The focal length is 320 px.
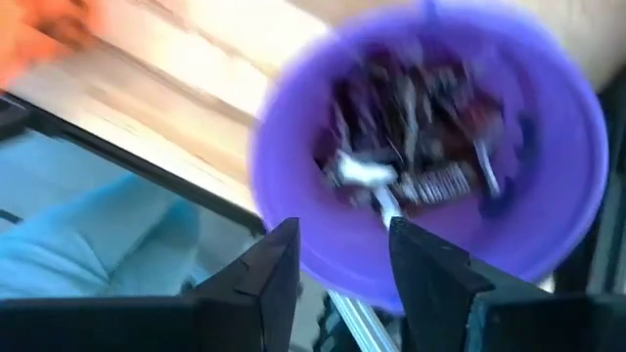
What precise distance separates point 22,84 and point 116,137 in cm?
9.6

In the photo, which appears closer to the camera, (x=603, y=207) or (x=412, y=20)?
(x=412, y=20)

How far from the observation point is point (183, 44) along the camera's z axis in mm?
246

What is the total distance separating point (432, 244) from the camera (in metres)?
0.082

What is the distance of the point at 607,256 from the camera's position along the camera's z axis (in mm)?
158

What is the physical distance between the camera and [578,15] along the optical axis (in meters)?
0.192

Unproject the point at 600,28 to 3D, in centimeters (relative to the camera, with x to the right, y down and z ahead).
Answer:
(17.3, -9.1, 19.4)

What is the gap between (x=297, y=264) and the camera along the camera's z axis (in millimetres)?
96

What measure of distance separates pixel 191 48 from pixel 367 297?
222 mm

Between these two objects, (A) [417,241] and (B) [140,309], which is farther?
(A) [417,241]

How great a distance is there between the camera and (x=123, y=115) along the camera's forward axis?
0.289 metres

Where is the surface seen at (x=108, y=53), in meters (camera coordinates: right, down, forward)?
(-0.176, -0.102, 0.262)

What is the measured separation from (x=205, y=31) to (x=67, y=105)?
0.543ft

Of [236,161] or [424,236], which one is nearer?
[424,236]

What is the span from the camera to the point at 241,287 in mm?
61

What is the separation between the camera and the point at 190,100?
269mm

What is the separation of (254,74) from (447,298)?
22.2cm
